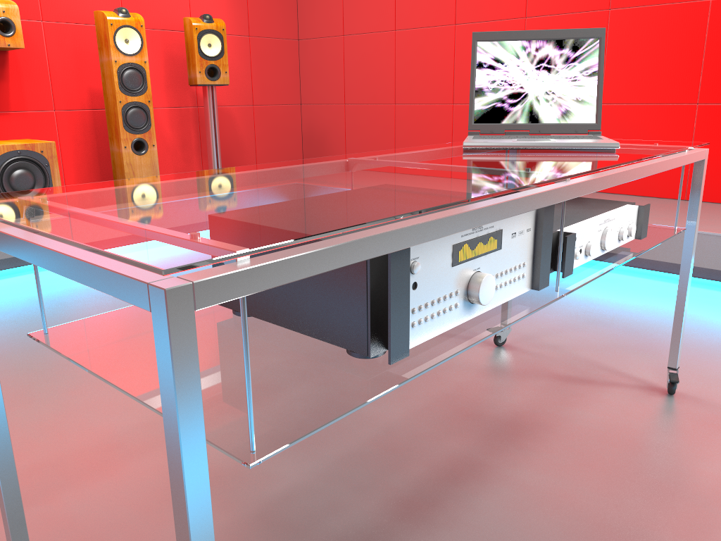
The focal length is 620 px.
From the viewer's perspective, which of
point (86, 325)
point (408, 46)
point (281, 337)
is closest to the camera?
point (281, 337)

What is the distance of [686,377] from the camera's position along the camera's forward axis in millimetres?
1851

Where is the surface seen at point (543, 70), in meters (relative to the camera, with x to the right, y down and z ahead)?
(0.48, -0.52, 1.63)

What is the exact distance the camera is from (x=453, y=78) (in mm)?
4152

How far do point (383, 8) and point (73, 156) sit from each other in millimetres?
2317

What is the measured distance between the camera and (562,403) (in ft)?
5.59

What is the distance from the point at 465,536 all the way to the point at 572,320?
1316 millimetres

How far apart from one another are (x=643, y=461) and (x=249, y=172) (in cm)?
109

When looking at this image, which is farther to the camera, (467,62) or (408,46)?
(408,46)

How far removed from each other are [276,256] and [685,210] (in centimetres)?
303

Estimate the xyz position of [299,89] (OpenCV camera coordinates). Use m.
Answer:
(-0.50, -1.48, 5.12)

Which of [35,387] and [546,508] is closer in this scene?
[546,508]

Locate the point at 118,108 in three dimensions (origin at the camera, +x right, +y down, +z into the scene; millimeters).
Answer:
(-1355, -909, 3497)

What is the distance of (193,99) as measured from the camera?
4411 millimetres

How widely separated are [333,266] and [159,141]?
3.99 meters

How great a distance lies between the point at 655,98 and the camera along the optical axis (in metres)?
3.35

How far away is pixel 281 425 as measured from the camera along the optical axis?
2.17ft

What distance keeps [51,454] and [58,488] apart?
0.16m

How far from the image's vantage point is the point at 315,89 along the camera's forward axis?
501 cm

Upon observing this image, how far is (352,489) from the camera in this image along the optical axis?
4.40 feet

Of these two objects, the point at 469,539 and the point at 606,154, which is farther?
the point at 606,154

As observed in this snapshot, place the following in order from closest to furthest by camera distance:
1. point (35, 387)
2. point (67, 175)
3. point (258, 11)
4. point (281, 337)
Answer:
point (281, 337), point (35, 387), point (67, 175), point (258, 11)

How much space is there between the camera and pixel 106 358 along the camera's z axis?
2.75 ft
